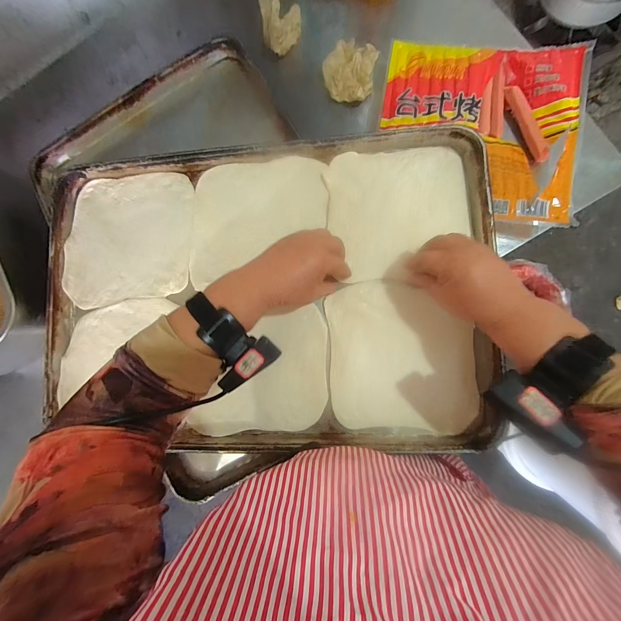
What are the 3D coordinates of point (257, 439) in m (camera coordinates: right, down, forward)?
(-0.069, 0.169, 0.374)

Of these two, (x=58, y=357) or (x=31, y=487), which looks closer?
(x=31, y=487)

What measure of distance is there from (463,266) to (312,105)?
0.420 metres

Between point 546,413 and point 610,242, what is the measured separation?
1429 millimetres

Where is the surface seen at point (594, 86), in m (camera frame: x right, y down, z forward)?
(0.906, -0.714, 0.912)

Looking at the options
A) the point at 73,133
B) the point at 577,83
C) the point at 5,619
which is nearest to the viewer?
the point at 5,619

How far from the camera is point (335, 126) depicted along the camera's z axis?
49.6 cm

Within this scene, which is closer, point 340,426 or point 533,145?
point 340,426

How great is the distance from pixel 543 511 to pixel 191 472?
1.204 m

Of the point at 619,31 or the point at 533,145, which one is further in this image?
the point at 619,31

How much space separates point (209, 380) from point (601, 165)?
0.631m

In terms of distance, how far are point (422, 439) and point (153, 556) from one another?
296mm

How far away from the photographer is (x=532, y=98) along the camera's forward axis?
1.436 feet

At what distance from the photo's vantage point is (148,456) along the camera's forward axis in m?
0.237

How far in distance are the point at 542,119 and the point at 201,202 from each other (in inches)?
20.75

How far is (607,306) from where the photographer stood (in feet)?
3.711

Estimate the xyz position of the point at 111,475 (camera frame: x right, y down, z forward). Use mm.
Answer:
(-142, 118, 204)

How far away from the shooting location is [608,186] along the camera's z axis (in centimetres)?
44.2

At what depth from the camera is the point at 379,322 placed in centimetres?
37.5

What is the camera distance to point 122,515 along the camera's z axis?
18.9 centimetres

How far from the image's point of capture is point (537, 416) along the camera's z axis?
23.2cm

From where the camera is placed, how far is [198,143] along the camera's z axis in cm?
48.5

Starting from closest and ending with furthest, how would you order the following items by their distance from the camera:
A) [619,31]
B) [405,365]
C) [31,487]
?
[31,487] < [405,365] < [619,31]
